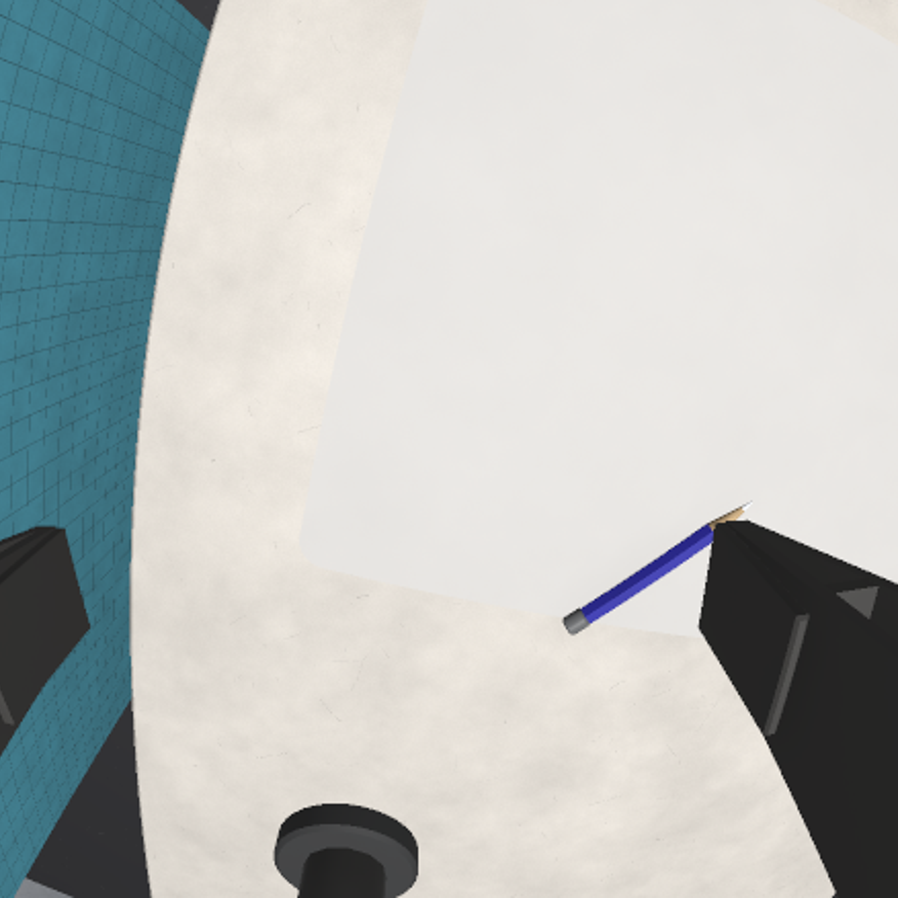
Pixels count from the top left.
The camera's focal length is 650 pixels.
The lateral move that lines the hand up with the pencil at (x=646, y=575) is 105mm to the right.
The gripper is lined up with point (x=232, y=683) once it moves 104mm to the left and 175mm down.
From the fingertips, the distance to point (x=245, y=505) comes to 221mm.
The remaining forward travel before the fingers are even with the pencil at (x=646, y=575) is 184mm.
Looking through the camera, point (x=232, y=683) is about 314mm away.
